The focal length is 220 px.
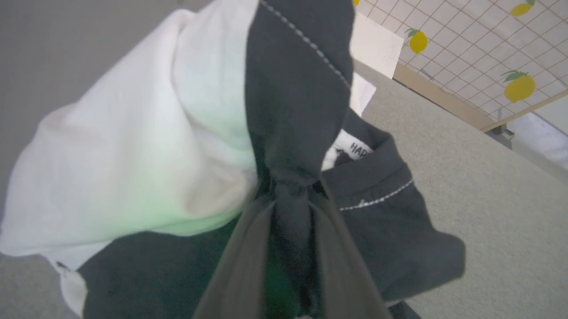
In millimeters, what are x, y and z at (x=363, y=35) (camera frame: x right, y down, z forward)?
(242, -349, 646)

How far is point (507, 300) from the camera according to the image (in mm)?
195

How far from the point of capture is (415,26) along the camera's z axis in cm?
63.4

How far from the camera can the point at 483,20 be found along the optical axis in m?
0.55

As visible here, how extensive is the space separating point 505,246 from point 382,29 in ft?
2.19

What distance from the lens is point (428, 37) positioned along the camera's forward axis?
64.4 centimetres

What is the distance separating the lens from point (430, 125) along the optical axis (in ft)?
0.87

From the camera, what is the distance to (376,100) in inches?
10.32

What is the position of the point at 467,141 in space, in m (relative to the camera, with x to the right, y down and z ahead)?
(0.236, -0.014, 0.272)

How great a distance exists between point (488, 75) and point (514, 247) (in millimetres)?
671

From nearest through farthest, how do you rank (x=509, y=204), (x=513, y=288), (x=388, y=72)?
(x=513, y=288)
(x=509, y=204)
(x=388, y=72)

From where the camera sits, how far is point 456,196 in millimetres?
229

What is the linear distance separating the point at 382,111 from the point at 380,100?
17mm

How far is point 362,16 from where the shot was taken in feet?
2.19

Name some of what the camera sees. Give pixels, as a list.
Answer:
- white neck label (355,148)

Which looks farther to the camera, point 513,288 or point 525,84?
point 525,84

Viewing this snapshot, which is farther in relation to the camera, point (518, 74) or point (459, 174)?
point (518, 74)

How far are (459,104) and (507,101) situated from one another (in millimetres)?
130
